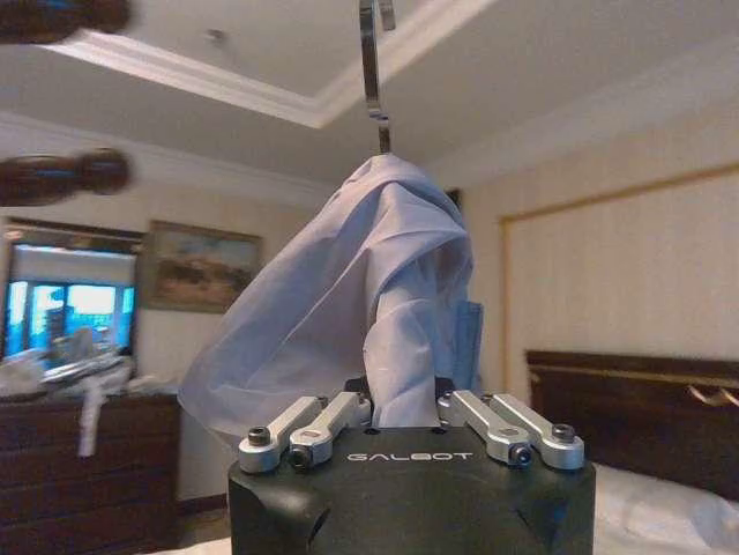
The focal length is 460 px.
Please report the distance between the lens and the spot at x=513, y=47. I need it in m. Format: JSON
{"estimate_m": 2.00}
What distance is there between the spot at x=134, y=349 and the spot at x=610, y=146? I need it in m. Format: JSON
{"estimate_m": 3.10}
What depth does the camera see the spot at x=610, y=146 at? I need it in m. Format: JSON
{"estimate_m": 2.27}
How far back from the lens is the spot at x=77, y=217? I need it in m. Format: JSON
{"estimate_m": 2.91}
Depth of the spot at x=134, y=349 from the viewer? I need it in m. Format: JSON
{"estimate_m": 3.04}
What's the camera-distance offset of the spot at x=224, y=257 beyond the spot at x=319, y=30? I need it in m. Format: JSON
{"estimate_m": 1.35}
